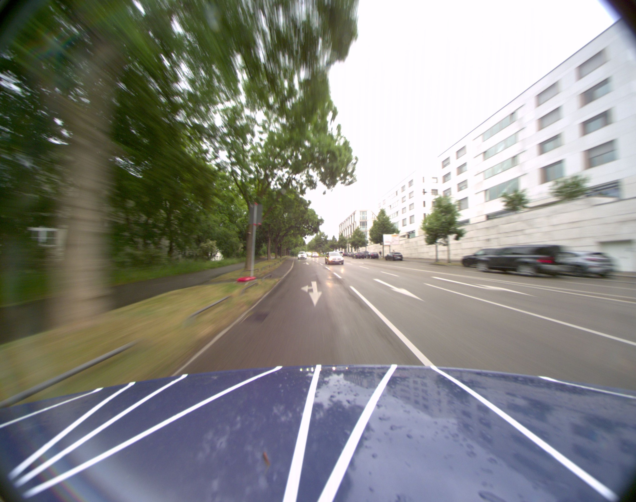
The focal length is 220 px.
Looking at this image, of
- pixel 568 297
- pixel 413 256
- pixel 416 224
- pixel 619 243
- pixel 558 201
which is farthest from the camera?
pixel 416 224

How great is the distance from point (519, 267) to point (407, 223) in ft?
153

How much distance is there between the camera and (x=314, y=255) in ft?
194

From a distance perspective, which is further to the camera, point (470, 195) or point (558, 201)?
point (470, 195)

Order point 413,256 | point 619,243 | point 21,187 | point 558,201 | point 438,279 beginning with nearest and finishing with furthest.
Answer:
point 21,187 < point 438,279 < point 619,243 < point 558,201 < point 413,256

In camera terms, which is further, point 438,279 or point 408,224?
point 408,224

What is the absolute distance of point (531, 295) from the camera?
7.73m

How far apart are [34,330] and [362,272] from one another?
1503cm

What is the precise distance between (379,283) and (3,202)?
1332cm

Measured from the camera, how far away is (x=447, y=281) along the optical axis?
1138 centimetres

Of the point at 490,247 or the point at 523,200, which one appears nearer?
the point at 523,200

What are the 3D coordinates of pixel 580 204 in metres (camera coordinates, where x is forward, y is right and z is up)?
(18.45, 21.57, 4.08)

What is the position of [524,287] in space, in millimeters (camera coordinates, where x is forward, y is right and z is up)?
(9964, 9143, -1502)

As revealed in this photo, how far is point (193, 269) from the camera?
1591 cm

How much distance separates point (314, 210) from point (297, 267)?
8887 millimetres

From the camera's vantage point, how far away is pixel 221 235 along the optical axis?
26968mm

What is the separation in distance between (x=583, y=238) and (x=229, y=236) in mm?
34432

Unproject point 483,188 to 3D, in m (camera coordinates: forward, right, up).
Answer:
(33.95, 24.91, 9.84)

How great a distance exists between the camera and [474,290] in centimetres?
890

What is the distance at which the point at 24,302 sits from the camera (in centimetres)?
608

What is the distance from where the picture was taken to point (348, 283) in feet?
37.1

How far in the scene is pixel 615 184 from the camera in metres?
19.9

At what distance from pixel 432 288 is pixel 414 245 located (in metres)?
38.1
